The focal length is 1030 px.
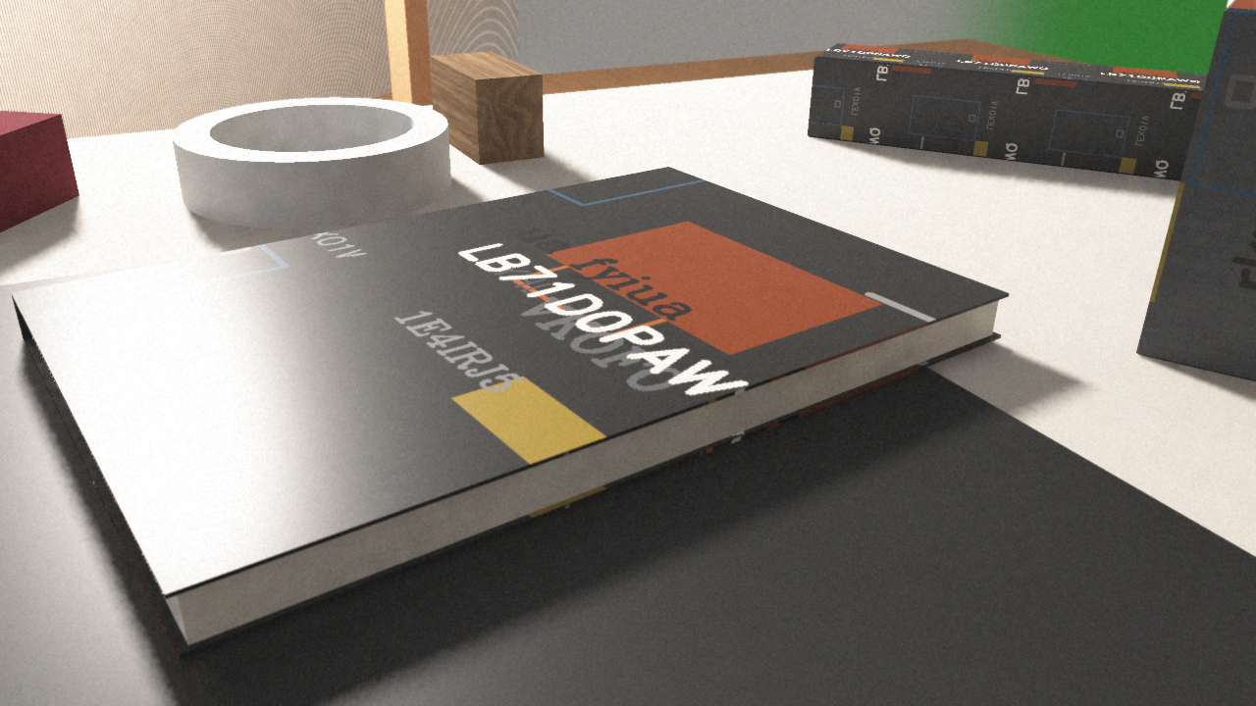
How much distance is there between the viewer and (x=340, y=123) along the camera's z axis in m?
0.436

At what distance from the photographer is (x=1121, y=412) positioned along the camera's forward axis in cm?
25.3

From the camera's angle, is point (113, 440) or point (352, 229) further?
point (352, 229)

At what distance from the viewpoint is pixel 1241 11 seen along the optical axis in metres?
0.241

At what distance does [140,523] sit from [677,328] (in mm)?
129

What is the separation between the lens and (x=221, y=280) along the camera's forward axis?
0.918 ft

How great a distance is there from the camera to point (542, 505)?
20.7cm

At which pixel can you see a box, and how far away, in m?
(1007, 108), 0.452 m

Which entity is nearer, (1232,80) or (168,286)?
(1232,80)

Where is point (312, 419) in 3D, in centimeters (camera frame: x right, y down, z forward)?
(-6.5, 1.4, 21.3)

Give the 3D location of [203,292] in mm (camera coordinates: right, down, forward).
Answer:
(-112, -16, 272)

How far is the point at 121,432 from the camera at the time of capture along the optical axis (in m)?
0.207

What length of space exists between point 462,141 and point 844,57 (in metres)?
0.179

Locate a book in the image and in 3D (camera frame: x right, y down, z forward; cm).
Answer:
(456, 377), at (-3.8, 0.5, 23.1)

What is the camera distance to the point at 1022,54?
5.476 metres

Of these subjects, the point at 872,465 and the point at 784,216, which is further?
the point at 784,216

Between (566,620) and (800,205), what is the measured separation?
0.253 m

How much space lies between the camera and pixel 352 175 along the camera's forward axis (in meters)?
0.362

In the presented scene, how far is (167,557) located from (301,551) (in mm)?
21
